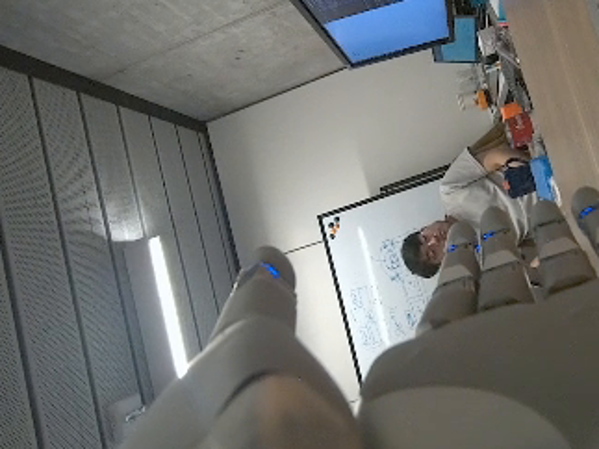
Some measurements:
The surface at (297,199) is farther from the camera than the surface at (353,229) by 0.5 m.
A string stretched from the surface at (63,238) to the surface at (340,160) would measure 1.4 m.
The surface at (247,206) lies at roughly 2.7 m from the camera.
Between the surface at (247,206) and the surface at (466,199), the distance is 1.5 m.
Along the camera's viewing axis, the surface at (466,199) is 1.6 m out.
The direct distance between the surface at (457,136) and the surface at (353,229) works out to 0.8 m.
